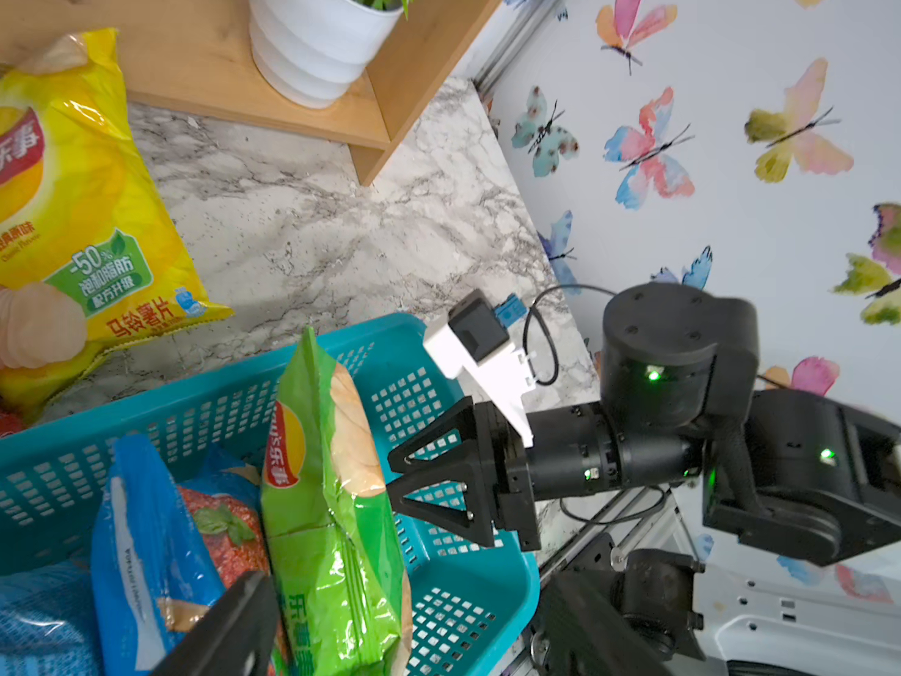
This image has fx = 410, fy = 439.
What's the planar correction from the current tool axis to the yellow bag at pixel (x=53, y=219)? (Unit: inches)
8.1 inches to the left, then 1.9 inches up
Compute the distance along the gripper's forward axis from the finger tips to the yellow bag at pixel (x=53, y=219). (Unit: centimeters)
~18.4 centimeters
